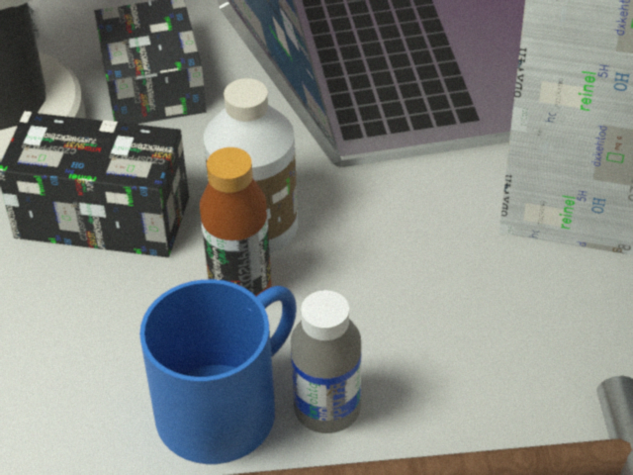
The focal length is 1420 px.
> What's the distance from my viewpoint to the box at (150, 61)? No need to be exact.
~1132 millimeters
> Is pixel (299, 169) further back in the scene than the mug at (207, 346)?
yep
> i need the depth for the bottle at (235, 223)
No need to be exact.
~956 millimeters
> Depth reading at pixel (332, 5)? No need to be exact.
~1237 millimeters
